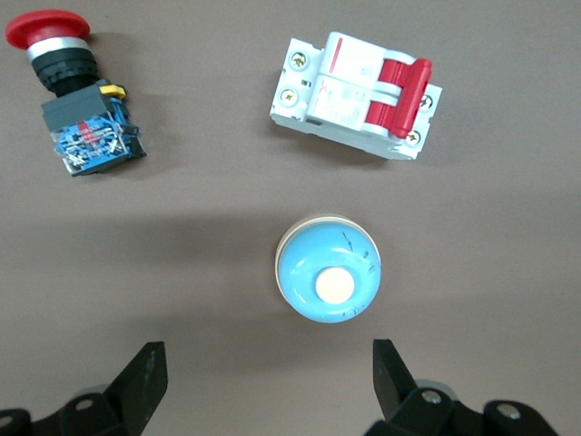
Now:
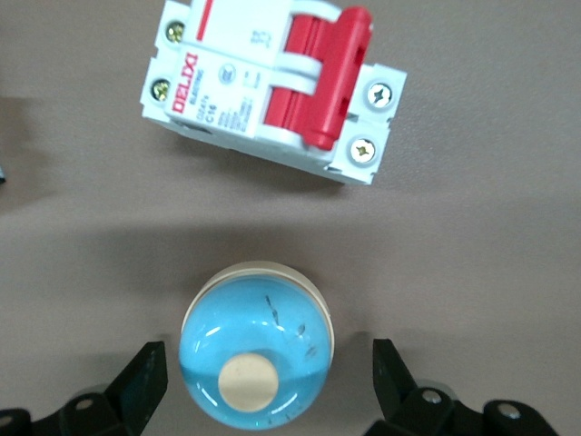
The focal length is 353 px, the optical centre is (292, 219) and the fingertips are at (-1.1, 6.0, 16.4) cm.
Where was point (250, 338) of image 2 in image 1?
[334, 259]
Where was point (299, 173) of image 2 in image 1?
[357, 151]
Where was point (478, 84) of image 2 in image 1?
[484, 89]
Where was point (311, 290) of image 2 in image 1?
[366, 232]
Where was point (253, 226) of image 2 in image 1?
[324, 188]
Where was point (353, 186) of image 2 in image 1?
[394, 161]
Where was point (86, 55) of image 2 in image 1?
[206, 64]
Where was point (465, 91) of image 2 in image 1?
[474, 94]
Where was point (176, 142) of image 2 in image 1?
[269, 128]
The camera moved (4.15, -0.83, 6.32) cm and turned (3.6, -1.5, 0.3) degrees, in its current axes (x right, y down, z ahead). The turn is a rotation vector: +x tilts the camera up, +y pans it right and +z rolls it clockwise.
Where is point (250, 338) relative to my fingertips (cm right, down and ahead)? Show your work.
Match in image 1: (334, 259)
Lens distortion: small
With the camera's turn undone = (334, 259) rotated by (-3.6, 1.5, -0.3) degrees = (344, 282)
Parallax in x = 344 - 250 = 94 px
Pixels from centre = 344 - 292 = 52 px
Depth = (focal length · move right - pixels from centre · move ahead) / parallax = (353 · 4.15 - 52 · 6.32) / 94 = (1464.95 - 328.64) / 94 = 1136.31 / 94 = 12.1 cm
Right of the camera = (x - centre x) · depth / focal length = (250 - 292) · 12.1 / 353 = -1.4 cm
Down from the camera = (y - centre y) · depth / focal length = (338 - 219) · 12.1 / 353 = 4.1 cm
From the fingertips = (right, down, depth) - fingertips = (-1.4, 4.1, 12.1) - (-1.1, 6.0, 16.4) = (-0.3, -1.9, -4.3) cm
Is that point where the fingertips would close? no
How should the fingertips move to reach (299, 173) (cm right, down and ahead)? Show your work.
Match in image 1: (357, 151)
Lens distortion: small
With the camera's turn undone = (357, 151) rotated by (-3.6, 1.5, -0.3) degrees = (366, 173)
Parallax in x = 366 - 299 = 67 px
Pixels from centre = 366 - 292 = 74 px
Depth = (focal length · move right - pixels from centre · move ahead) / parallax = (353 · 4.15 - 74 · 6.32) / 67 = (1464.95 - 467.68) / 67 = 997.27 / 67 = 14.9 cm
Right of the camera = (x - centre x) · depth / focal length = (299 - 292) · 14.9 / 353 = 0.3 cm
Down from the camera = (y - centre y) · depth / focal length = (173 - 219) · 14.9 / 353 = -1.9 cm
From the fingertips = (right, down, depth) - fingertips = (0.3, -1.9, 14.9) - (-1.1, 6.0, 16.4) = (1.4, -7.9, -1.5) cm
Is that point where the fingertips would close? no
